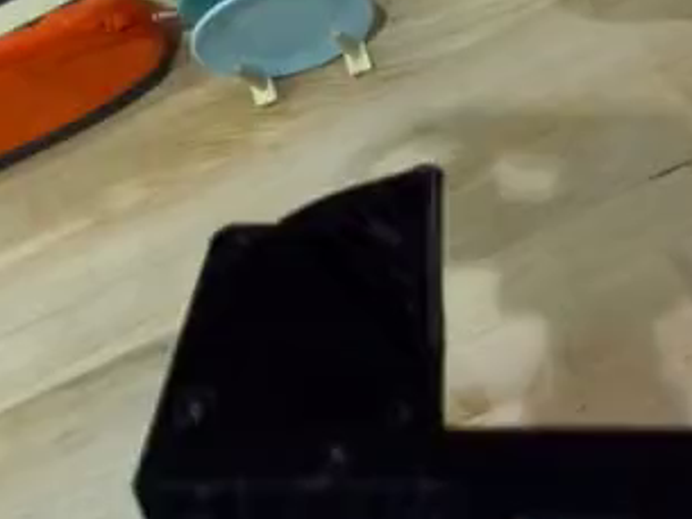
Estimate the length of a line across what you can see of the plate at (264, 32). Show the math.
True size ≈ 11.4 cm
Opposite edges: (192, 40), (374, 14)
Apparent size = √((374 − 192)² + (40 − 14)²) = 184 px
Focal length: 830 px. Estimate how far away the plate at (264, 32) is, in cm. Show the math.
Depth = focal length × true size ÷ apparent size = 830 × 11.4 ÷ 184 = 51.4 cm
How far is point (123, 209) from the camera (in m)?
0.581
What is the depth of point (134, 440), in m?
0.557
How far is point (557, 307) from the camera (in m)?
0.547
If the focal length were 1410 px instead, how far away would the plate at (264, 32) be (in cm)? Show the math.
Depth = focal length × true size ÷ apparent size = 1410 × 11.4 ÷ 184 = 87.4 cm
